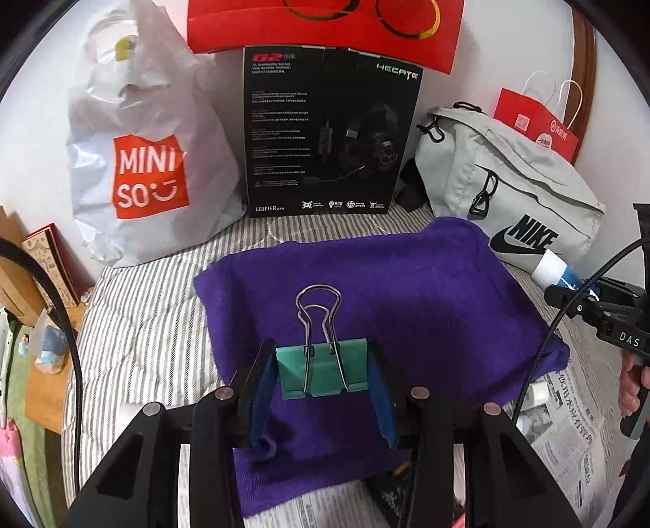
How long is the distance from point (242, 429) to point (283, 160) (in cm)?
29.1

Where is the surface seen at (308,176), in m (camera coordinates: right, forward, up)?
(-0.016, 0.303, 0.137)

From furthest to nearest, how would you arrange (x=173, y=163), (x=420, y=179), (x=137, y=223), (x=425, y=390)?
(x=420, y=179) > (x=137, y=223) > (x=173, y=163) > (x=425, y=390)

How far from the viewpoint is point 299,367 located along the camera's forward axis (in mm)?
108

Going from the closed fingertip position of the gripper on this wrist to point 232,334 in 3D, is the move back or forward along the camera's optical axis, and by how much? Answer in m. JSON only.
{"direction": "forward", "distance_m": 0.054}

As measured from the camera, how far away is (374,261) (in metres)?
0.27

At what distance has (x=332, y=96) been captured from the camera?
0.22m

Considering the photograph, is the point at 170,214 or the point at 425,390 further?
the point at 170,214

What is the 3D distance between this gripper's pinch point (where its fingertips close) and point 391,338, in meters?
0.12

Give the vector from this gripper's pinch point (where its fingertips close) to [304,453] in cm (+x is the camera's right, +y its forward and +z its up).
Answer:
(-1.2, 1.9, -9.0)

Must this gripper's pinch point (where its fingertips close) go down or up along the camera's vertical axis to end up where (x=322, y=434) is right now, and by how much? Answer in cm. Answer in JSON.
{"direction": "down", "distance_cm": 7.9}

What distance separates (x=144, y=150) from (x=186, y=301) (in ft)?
0.52

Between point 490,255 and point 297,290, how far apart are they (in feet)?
0.83

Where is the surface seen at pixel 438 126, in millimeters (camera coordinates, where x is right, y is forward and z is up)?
(181, 298, 239)

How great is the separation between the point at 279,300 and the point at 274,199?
0.15 meters

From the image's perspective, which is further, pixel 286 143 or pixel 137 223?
pixel 286 143

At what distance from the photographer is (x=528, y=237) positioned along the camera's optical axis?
270 millimetres

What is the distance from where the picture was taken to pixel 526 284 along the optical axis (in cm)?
30.0

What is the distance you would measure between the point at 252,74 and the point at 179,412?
0.951 ft

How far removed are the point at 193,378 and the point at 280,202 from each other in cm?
24.4

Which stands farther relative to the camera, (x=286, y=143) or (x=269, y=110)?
(x=286, y=143)

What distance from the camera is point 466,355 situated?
0.696 ft

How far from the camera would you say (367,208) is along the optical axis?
1.175ft

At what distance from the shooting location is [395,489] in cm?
12.8

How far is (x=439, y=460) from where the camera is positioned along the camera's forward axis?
4.5 cm

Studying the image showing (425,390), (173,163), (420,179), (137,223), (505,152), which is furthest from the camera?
(420,179)

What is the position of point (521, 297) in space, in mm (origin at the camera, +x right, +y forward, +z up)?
(247, 233, -19)
